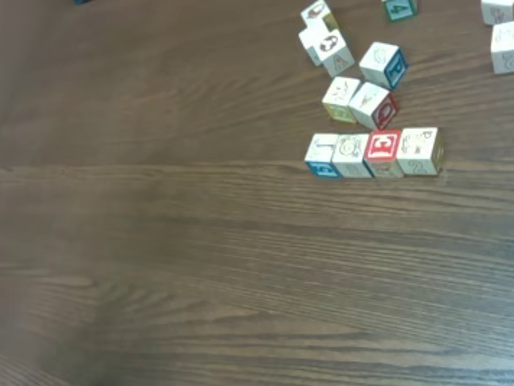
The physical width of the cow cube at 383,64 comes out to 1.6 in.
